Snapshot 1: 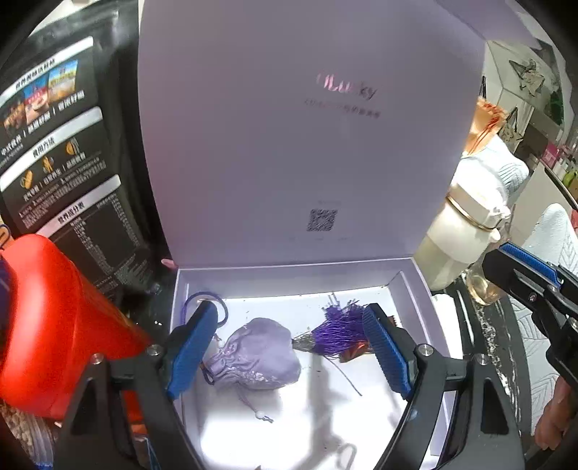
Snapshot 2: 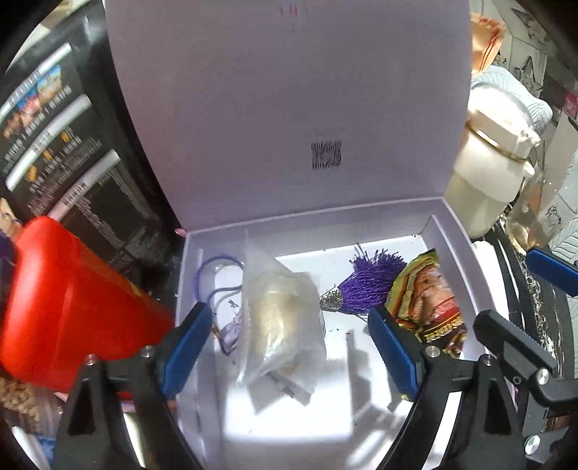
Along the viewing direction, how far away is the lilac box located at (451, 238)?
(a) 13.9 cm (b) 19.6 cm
(a) 13.9 cm
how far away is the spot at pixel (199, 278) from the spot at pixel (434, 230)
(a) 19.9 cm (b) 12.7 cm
(a) 19.9 cm
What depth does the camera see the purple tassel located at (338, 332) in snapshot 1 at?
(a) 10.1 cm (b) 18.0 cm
(b) 18.0 cm
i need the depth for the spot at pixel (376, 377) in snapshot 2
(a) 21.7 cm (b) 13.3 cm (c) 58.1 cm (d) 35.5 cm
(b) 13.3 cm
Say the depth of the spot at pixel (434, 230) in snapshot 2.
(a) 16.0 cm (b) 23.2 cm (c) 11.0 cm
(a) 16.0 cm
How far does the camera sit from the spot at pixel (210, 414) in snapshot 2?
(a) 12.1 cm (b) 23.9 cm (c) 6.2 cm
(a) 12.1 cm
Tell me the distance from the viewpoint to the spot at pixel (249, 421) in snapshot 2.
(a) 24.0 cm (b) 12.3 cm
(b) 12.3 cm
